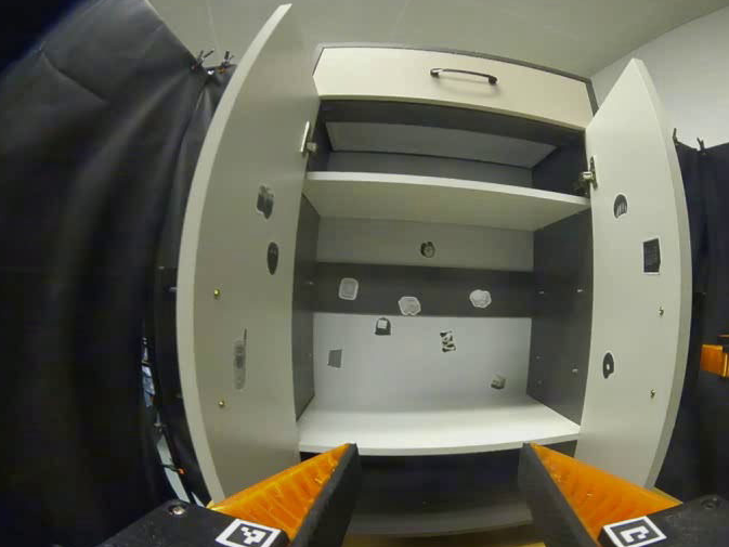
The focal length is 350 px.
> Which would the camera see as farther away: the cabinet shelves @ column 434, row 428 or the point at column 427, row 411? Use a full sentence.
In this photo, of the cabinet shelves @ column 434, row 428 and the point at column 427, row 411, the more distant one is the point at column 427, row 411.
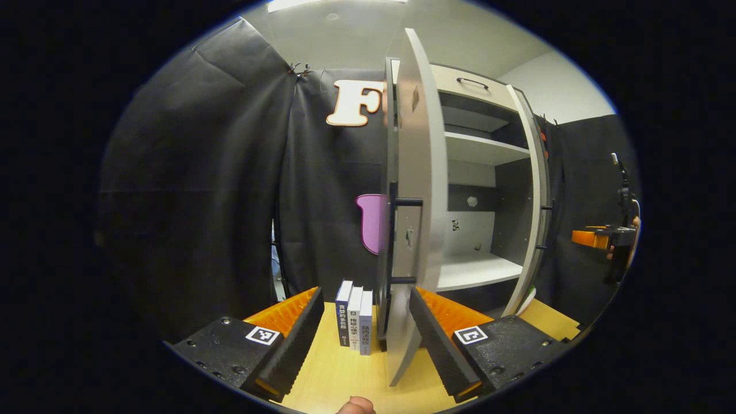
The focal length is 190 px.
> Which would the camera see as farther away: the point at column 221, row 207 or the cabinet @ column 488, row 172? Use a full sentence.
In this photo, of the point at column 221, row 207 and the cabinet @ column 488, row 172, the more distant one is the cabinet @ column 488, row 172.
